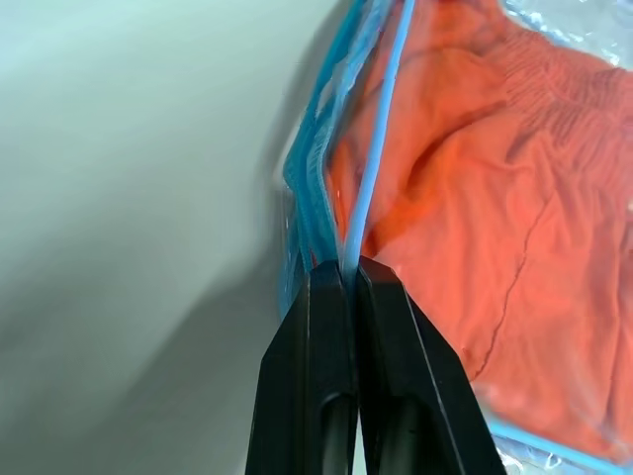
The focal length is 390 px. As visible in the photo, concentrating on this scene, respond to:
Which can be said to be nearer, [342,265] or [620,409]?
[342,265]

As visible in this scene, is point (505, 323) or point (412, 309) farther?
point (505, 323)

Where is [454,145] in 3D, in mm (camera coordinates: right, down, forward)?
(52, -33, 142)

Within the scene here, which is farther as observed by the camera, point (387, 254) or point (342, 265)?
point (387, 254)

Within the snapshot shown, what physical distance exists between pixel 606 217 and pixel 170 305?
19.0 cm

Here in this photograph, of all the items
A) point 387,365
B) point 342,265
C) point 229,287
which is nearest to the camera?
point 387,365

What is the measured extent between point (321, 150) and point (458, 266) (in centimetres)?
5.7

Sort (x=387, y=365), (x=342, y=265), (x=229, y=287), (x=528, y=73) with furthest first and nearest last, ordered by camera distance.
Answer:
1. (x=528, y=73)
2. (x=229, y=287)
3. (x=342, y=265)
4. (x=387, y=365)

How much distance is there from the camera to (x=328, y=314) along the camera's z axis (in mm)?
69

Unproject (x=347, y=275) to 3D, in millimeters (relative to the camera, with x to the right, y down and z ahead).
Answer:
(8, 8, 83)

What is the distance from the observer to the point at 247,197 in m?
0.131

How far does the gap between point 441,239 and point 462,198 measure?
0.020 m

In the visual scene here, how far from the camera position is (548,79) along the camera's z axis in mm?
189

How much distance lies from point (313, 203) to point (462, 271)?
0.056 metres

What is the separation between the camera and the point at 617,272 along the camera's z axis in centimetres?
16.5

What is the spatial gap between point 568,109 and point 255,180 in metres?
0.160

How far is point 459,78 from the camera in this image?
6.29 inches

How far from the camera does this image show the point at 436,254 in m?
0.121

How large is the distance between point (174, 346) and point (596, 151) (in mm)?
207

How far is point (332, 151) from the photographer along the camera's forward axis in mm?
119

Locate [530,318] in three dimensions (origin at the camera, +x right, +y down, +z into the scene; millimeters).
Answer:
(77, 29, 137)

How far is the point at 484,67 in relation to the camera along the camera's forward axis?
17.1cm

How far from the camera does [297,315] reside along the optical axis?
0.070 meters
